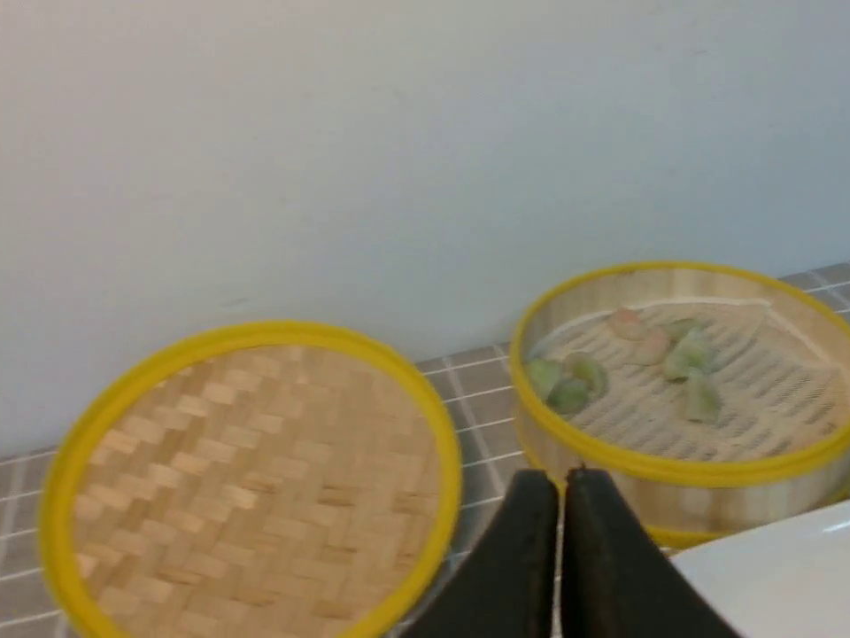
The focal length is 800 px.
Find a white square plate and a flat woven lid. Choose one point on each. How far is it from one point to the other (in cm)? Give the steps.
White square plate: pixel (824, 549), depth: about 50.8 cm
Flat woven lid: pixel (250, 479), depth: about 55.1 cm
Gap across the image: about 38.1 cm
Depth gap = 55.1 - 50.8 = 4.3 cm
Straight-line distance = sqrt(gap across the image^2 + depth gap^2) = sqrt(38.1^2 + 4.3^2) = 38.3 cm
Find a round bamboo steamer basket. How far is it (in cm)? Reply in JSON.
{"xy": [753, 470], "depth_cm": 49.0}
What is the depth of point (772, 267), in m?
0.80
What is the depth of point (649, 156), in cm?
68.5
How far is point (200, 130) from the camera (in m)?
0.55
